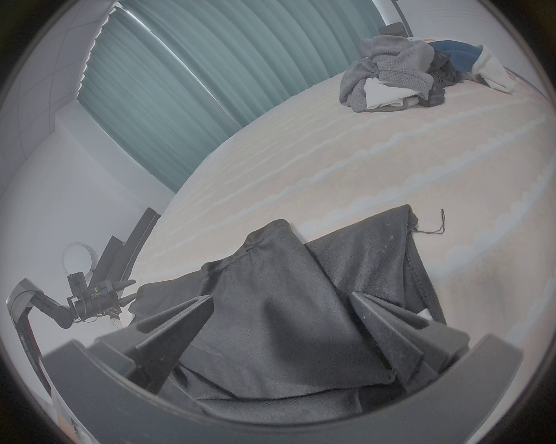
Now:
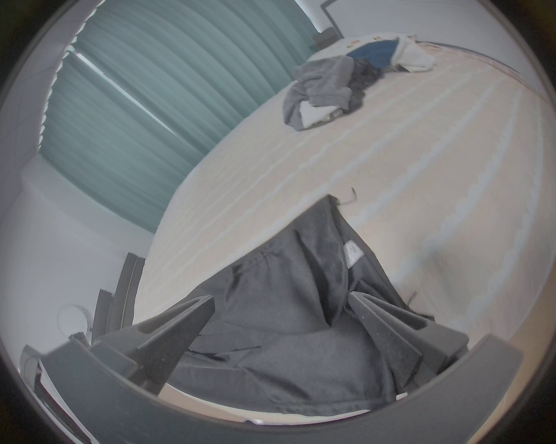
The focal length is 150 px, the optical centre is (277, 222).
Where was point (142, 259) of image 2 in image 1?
[158, 217]
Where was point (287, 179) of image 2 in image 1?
[334, 166]
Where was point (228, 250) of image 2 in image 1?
[230, 242]
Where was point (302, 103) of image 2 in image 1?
[368, 80]
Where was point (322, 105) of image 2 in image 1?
[396, 85]
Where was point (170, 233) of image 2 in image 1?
[186, 200]
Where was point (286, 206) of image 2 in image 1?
[326, 205]
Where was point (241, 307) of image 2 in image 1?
[221, 335]
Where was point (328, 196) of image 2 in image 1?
[408, 211]
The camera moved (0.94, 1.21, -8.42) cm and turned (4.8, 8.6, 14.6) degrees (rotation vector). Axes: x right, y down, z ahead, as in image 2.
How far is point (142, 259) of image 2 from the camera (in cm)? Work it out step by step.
Same point in image 1: (158, 217)
Lens distortion: too large to triangulate
Depth by eye: about 171.4 cm
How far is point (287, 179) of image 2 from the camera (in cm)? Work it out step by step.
Same point in image 1: (334, 166)
Lens distortion: small
Without the rotation = (334, 166) rotated by (-4.8, -8.6, -14.6) degrees = (295, 173)
Disparity in x = 295 - 287 = 8 px, too small to triangulate
Depth by eye: about 28.3 cm
